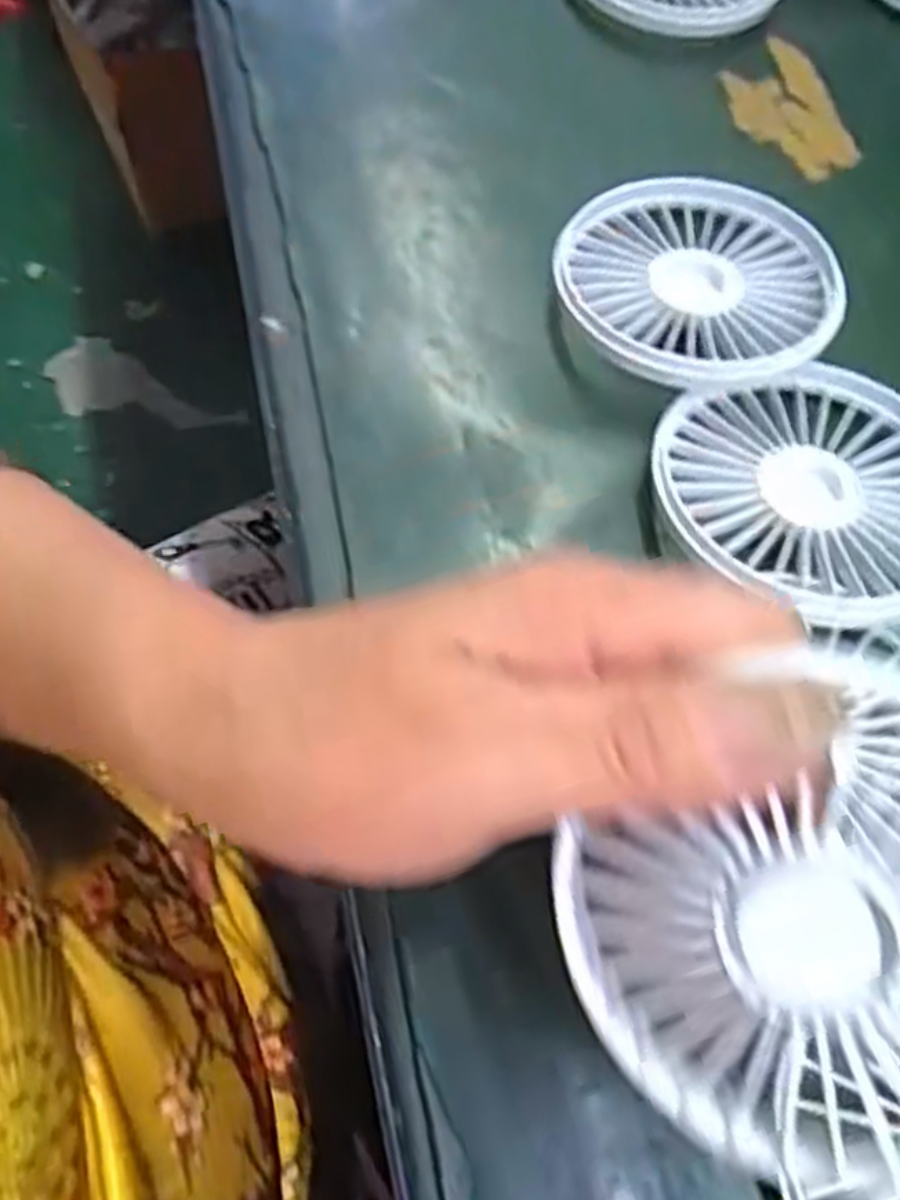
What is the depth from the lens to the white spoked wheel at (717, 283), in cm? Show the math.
Edge pixels: (553, 283), (846, 283)
Real size parallel to the image plane ≈ 9.4 cm
Size in the image = 846 − 553 = 293 px
Focal length ≈ 1010 px
Distance from the camera = focal length × real size ÷ size in the image = 1010 × 9.4 ÷ 293 = 32.4 cm
